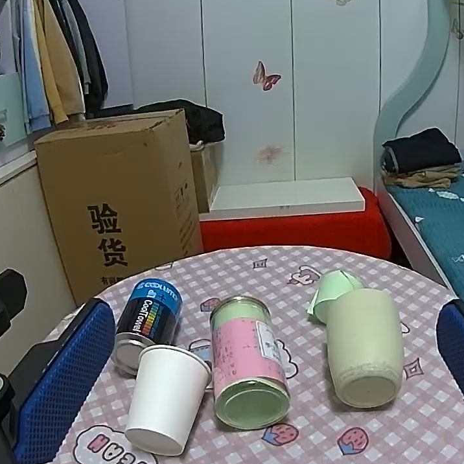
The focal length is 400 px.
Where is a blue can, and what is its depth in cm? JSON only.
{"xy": [148, 319], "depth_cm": 39.5}
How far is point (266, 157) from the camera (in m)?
1.848
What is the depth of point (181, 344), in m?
0.445
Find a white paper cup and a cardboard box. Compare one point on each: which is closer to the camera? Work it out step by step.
White paper cup: at (174, 378), depth ≈ 31.7 cm
Cardboard box: at (206, 156), depth ≈ 162.1 cm
Compare the depths: 31.7 < 162.1
Closer to the camera: white paper cup
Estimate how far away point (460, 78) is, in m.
1.693
